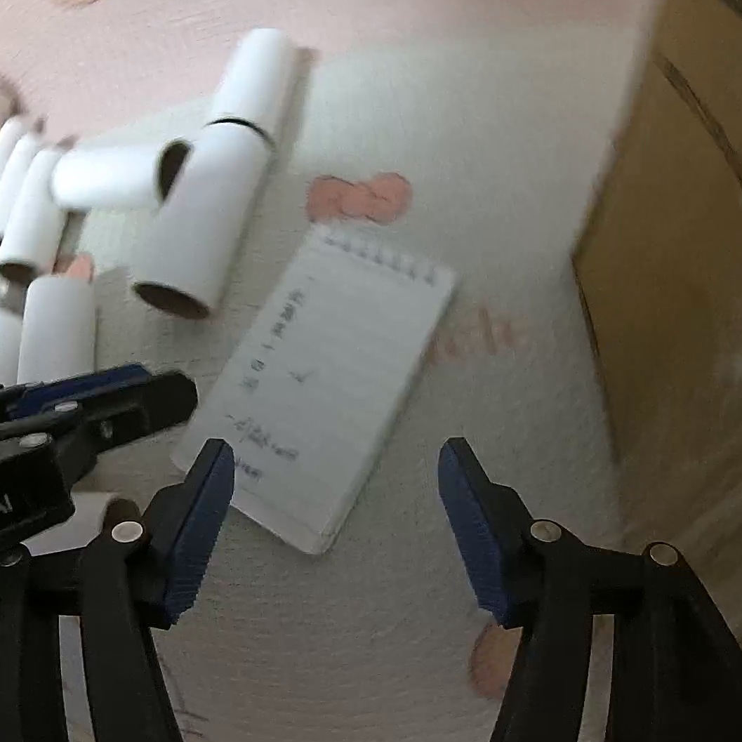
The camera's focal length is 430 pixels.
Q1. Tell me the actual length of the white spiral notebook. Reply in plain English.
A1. The estimated length of the white spiral notebook is 0.135 m.

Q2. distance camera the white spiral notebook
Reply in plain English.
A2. Along the camera's viewing axis, the white spiral notebook is 0.191 m out.

